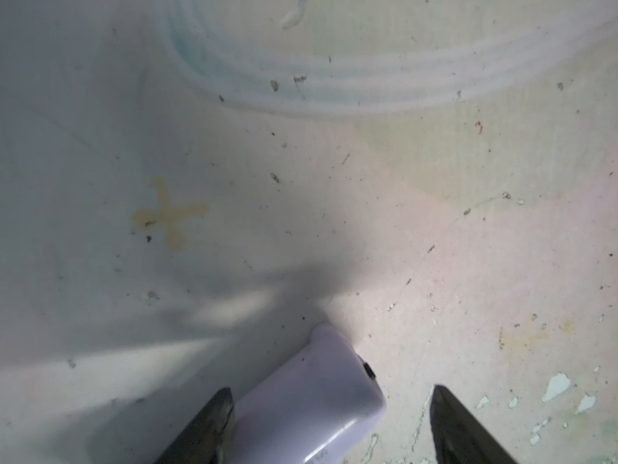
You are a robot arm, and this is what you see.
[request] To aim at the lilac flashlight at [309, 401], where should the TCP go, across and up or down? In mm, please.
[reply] left by 7 millimetres and down by 2 millimetres
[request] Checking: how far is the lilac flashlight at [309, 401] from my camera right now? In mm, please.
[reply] approx. 94 millimetres
